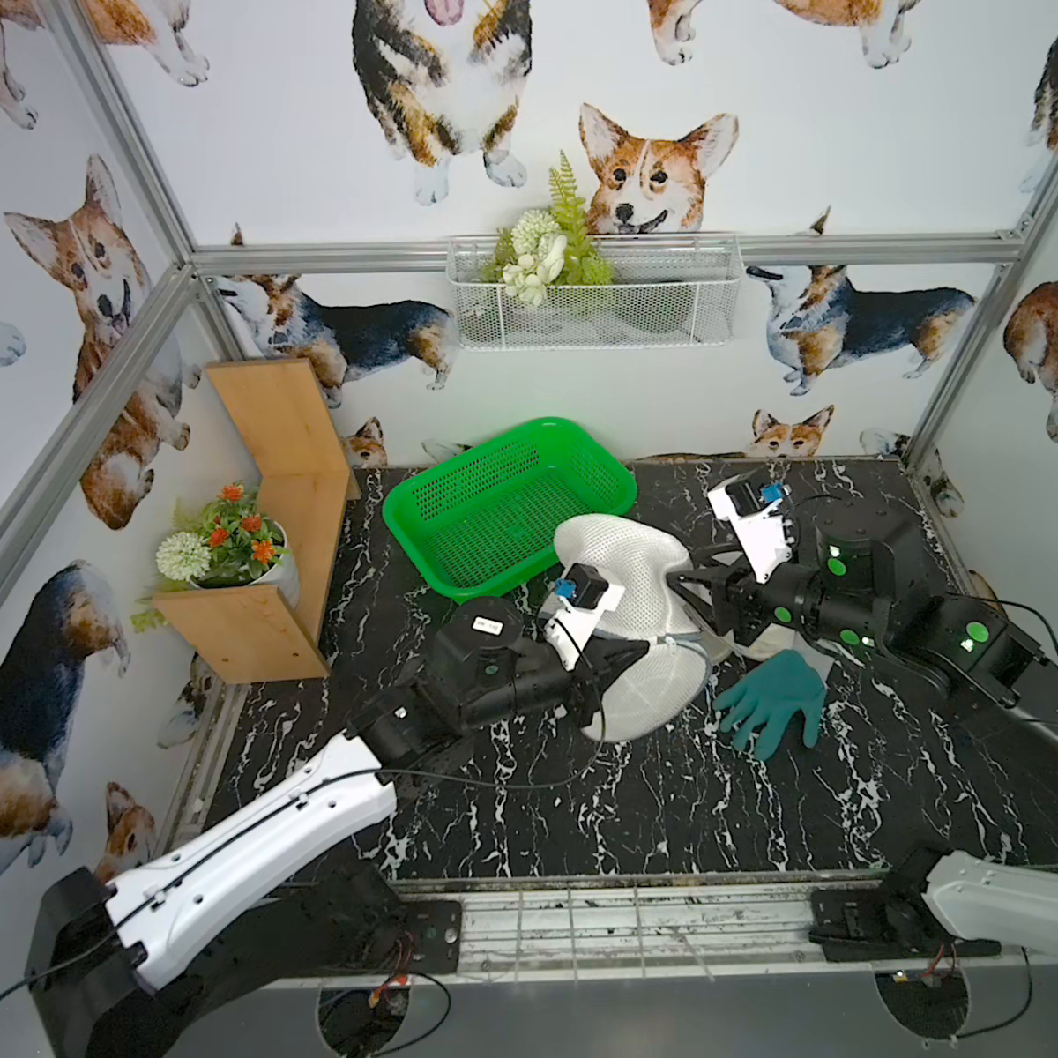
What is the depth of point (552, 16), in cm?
75.3
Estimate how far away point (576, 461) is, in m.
1.187
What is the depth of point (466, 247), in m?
0.934
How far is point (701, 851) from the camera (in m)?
0.818
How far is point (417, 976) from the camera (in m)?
0.726
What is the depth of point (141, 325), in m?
0.832
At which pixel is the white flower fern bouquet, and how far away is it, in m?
(539, 253), 0.810 m
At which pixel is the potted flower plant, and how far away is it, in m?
(232, 542), 0.840 m
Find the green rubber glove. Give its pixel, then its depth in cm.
(785, 683), 94.5 cm
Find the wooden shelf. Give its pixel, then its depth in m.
(247, 634), 0.853 m
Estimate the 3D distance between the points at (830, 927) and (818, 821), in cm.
12.1
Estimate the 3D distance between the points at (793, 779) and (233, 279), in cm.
106.8
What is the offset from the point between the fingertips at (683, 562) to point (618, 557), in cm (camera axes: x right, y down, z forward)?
-6.7, -0.6, -1.1
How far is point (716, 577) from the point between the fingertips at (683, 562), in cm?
9.0
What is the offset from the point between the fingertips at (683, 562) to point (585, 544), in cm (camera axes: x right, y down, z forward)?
-9.9, -1.9, -1.1
